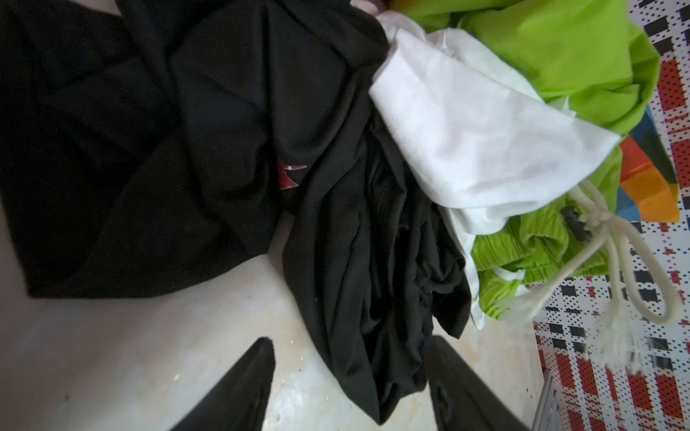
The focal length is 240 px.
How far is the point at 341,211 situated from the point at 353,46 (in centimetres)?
8.2

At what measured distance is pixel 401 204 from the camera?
139 mm

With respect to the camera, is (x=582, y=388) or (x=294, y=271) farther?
(x=582, y=388)

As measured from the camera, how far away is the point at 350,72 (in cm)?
12.8

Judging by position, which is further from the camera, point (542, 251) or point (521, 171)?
point (542, 251)

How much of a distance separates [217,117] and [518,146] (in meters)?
0.159

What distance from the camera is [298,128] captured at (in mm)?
111

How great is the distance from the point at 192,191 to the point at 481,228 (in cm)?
18.5

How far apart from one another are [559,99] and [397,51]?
5.57 inches

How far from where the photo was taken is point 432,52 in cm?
13.7

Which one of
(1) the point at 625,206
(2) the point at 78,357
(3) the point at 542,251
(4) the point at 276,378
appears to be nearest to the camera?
(2) the point at 78,357

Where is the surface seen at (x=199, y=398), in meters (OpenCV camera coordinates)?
(-0.072, 0.083, 0.116)

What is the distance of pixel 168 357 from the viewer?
0.361 feet

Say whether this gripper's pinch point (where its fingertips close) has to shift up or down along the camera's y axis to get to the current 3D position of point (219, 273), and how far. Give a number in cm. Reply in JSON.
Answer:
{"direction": "up", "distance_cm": 2.2}

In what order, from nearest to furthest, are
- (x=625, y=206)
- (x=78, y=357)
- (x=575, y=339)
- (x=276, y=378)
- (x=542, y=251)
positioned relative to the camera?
1. (x=78, y=357)
2. (x=276, y=378)
3. (x=542, y=251)
4. (x=625, y=206)
5. (x=575, y=339)

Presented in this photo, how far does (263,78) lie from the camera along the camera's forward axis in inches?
4.00

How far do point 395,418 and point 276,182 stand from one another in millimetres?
203

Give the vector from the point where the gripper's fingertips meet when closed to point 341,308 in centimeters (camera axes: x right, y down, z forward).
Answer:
(-0.4, 0.0, 4.5)

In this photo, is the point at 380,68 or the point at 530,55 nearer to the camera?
the point at 380,68

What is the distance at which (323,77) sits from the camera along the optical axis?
0.382 feet

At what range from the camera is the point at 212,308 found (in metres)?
0.124

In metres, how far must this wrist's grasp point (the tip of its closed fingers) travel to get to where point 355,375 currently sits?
0.066

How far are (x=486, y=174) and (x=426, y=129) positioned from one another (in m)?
0.046

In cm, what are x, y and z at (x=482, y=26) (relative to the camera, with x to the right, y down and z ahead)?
(8.5, -11.2, 15.5)

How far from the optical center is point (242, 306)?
5.25 inches

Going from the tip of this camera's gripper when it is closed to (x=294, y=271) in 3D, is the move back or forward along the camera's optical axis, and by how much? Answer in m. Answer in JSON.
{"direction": "forward", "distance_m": 0.043}

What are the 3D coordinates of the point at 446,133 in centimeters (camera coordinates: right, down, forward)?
(5.4, -4.1, 13.4)
